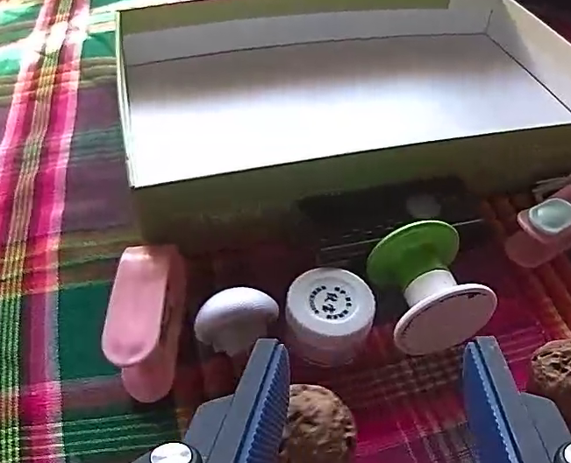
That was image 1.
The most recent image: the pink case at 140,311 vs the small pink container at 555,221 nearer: The pink case
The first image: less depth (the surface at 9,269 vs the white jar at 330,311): The white jar at 330,311
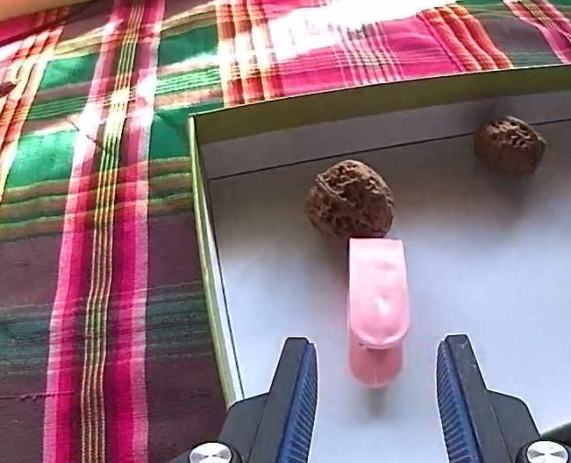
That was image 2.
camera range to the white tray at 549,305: 6.9 inches
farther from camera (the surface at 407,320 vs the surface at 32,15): The surface at 32,15
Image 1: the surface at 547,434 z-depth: 3.1 inches
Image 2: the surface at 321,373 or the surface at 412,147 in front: The surface at 321,373
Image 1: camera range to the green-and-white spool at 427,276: 6.4 inches
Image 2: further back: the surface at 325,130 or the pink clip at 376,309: The surface at 325,130
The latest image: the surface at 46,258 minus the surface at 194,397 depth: 1.6 inches
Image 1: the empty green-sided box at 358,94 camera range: 10.6 inches
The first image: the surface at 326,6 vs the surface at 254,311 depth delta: 5.3 inches
